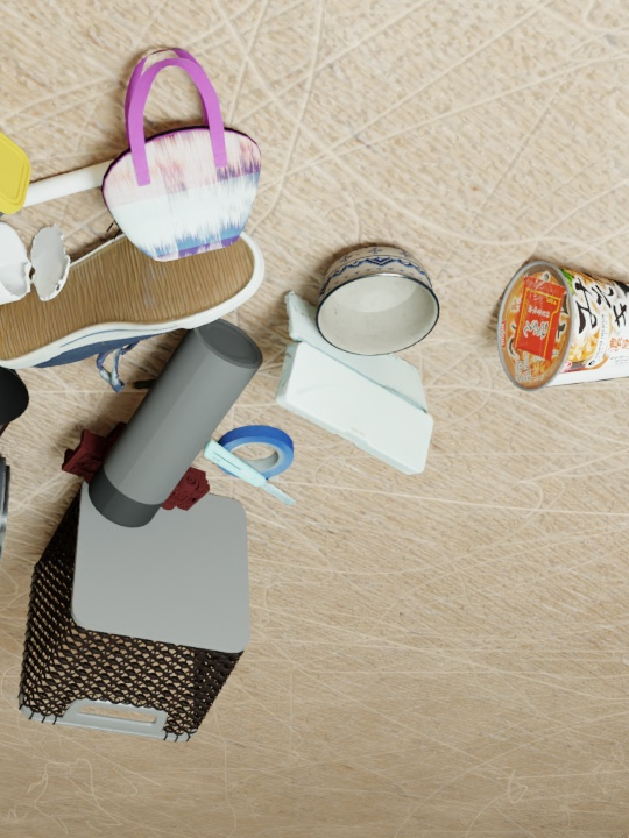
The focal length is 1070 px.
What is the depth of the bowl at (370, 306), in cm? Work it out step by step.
Edge pixels: (316, 309), (439, 309)
Physical size across the view ≈ 11.8 cm
Size in the image = 439 - 316 = 123 px
Distance = focal length × physical size / size in the image = 1070 × 11.8 / 123 = 102.7 cm
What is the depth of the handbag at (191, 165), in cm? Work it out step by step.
Edge pixels: (174, 48), (174, 260)
Physical size across the view ≈ 17.7 cm
Size in the image = 260 - 48 = 212 px
Distance = focal length × physical size / size in the image = 1070 × 17.7 / 212 = 89.3 cm
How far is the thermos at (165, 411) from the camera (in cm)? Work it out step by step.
Edge pixels: (239, 328), (108, 520)
Physical size across the view ≈ 24.8 cm
Size in the image = √((239 - 108)² + (520 - 328)²) = 232 px
Distance = focal length × physical size / size in the image = 1070 × 24.8 / 232 = 114.4 cm
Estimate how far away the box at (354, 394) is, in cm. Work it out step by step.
Edge pixels: (288, 292), (420, 472)
Physical size across the view ≈ 22.5 cm
Size in the image = √((420 - 288)² + (472 - 292)²) = 223 px
Distance = focal length × physical size / size in the image = 1070 × 22.5 / 223 = 108.0 cm
